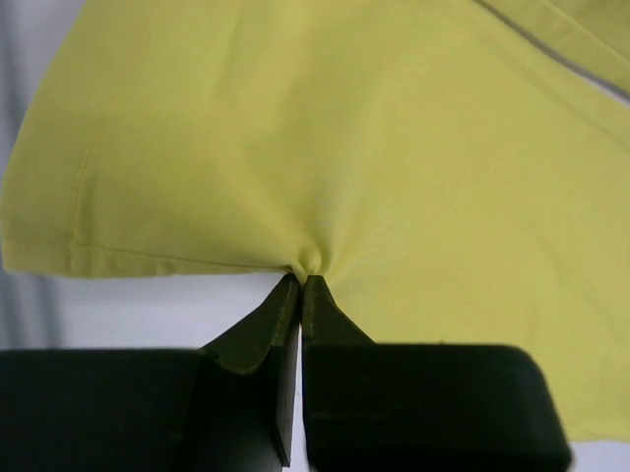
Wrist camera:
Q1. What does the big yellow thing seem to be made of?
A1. It seems to be made of soft woven fabric.

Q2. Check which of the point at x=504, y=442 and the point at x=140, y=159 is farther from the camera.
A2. point at x=140, y=159

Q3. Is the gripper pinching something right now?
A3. Yes, it is.

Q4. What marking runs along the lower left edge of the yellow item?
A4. A stitched seam line runs along that edge.

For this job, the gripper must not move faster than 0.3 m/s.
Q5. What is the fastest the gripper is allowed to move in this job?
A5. 0.3 m/s

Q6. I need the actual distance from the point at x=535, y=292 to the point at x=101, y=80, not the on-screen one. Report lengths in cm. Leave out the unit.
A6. 26.1

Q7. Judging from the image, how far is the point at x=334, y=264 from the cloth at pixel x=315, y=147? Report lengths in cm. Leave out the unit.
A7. 6.1

